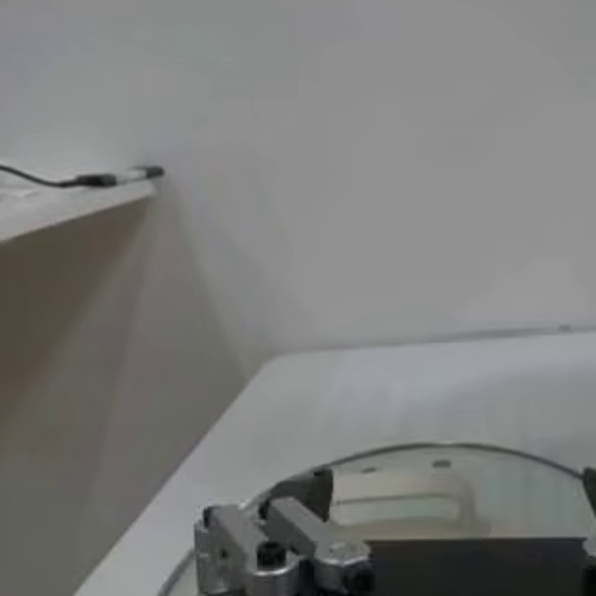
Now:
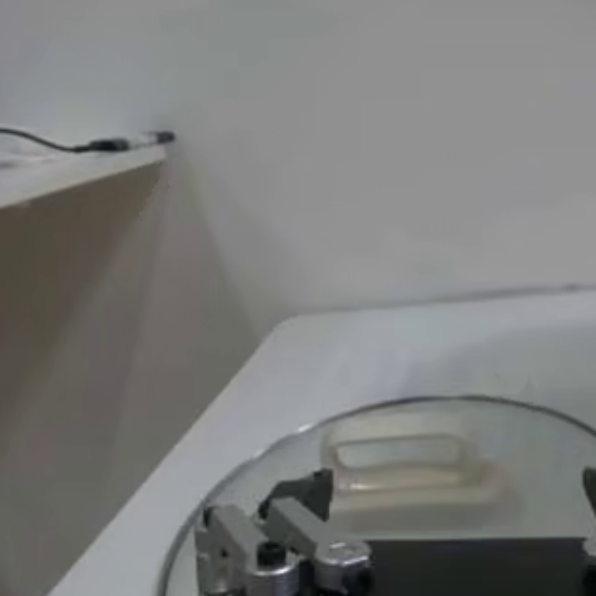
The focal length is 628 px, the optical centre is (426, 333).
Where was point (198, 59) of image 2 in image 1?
[190, 95]
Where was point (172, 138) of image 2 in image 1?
[161, 173]
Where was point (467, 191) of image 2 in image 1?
[460, 230]
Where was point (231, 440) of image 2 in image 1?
[216, 489]
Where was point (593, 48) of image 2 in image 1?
[587, 91]
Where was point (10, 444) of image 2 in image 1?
out of view
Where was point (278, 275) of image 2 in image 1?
[267, 312]
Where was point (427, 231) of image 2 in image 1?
[419, 270]
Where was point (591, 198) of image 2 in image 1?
[584, 240]
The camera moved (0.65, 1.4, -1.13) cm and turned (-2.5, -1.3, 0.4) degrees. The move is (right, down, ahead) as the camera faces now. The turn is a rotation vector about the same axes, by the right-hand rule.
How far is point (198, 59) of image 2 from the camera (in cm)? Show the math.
In image 1: (190, 95)
Lens distortion: small
With the camera's turn undone = (190, 95) rotated by (2.5, 1.3, -0.4) degrees = (200, 67)
Shift in y = 67 - 59 = 8 px, too small to triangulate
Estimated depth ≈ 63.7 cm
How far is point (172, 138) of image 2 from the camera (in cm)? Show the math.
In image 1: (161, 173)
Lens distortion: small
With the camera's turn undone = (161, 173) rotated by (2.5, 1.3, -0.4) degrees = (173, 147)
Shift in y = 147 - 138 = 9 px, too small to triangulate
Estimated depth ≈ 66.8 cm
